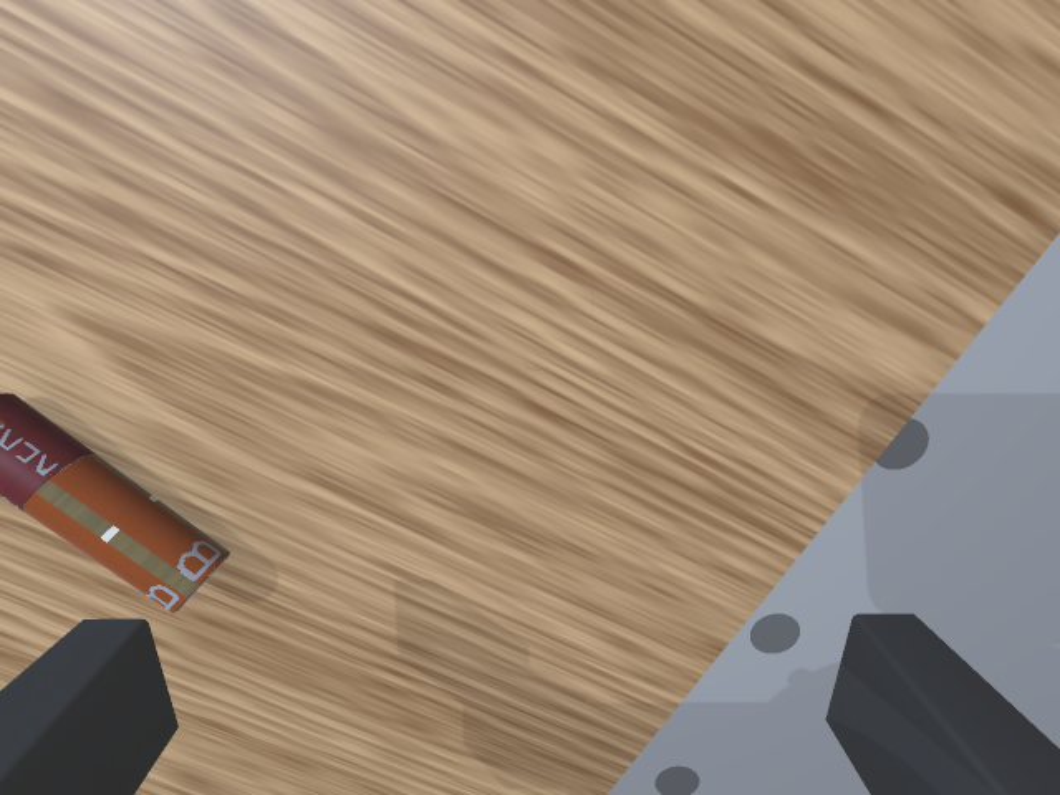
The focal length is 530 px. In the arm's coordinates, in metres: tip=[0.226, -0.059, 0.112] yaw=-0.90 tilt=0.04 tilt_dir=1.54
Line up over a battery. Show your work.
Battery: at (100, 509)
Going straight down, the gripper lands at: (516, 524)
Error right in the picture: about -0.076 m
Error up in the picture: about 0.009 m
Picture right, in the arm's axes = (cos(yaw), sin(yaw)) = (cos(-0.90), sin(-0.90)) = (0.622, -0.783)
Picture up, in the arm's axes = (-sin(yaw), cos(yaw)) = (0.783, 0.622)
Move = error right * picture right + error up * picture up = -0.076 * (0.622, -0.783) + 0.009 * (0.783, 0.622) = (-0.040, 0.065) m
New position = tip + move = (0.226, -0.059) + (-0.040, 0.065) = (0.186, 0.006) m
Length of the move = sqrt((-0.040)^2 + 0.065^2) = 0.076 m
Lined up to begin with (within 0.02 m)? 0.076 >= 0.02, so no
